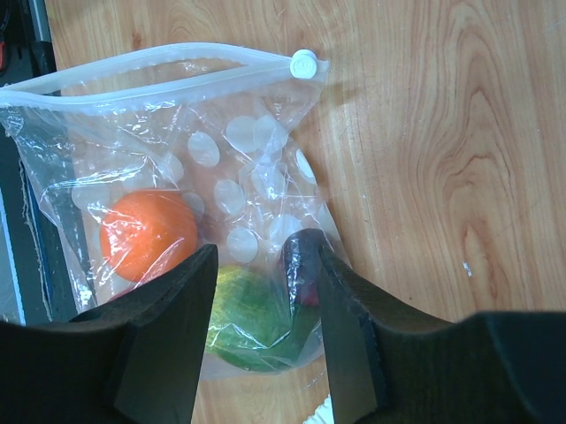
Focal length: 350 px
Query: I'd like to know the distance between the point at 284,147 and the orange fruit at pixel 149,234.
Result: Approx. 0.120 meters.
Query: Does the point at 98,301 appear deeper in the image than the slider? Write 1 for yes and 0 for no.
Result: 1
Query: Depth check: is the point at 265,242 in front of the point at 410,36 from the camera's point of view? Write 1 for yes and 0 for no.
Result: 0
Query: Compute the depth of the point at 286,110 in camera coordinates.
Result: Approx. 0.260 meters.
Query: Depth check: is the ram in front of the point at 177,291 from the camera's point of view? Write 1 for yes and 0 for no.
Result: This photo doesn't show any ram.
